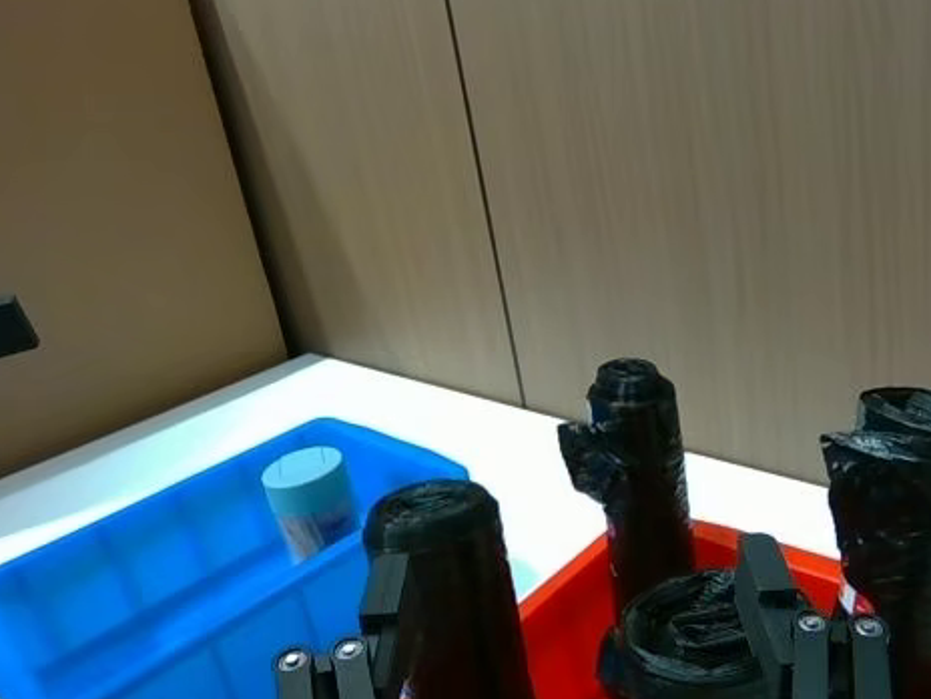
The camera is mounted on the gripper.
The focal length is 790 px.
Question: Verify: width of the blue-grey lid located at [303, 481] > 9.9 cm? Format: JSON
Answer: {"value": false}

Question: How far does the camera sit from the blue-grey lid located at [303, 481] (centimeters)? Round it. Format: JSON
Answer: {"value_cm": 47}

